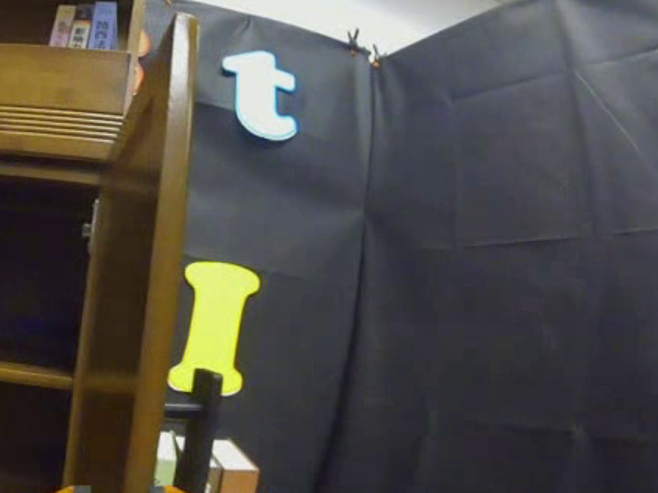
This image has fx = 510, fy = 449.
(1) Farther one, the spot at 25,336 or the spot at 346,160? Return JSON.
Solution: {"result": "spot at 346,160"}
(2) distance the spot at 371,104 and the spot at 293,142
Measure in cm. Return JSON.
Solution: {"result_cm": 28.9}
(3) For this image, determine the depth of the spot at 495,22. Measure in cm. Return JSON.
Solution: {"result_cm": 100.1}
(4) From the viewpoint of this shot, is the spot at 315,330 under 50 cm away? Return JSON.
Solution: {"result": false}
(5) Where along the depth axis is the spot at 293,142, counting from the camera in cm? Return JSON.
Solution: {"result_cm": 114.5}
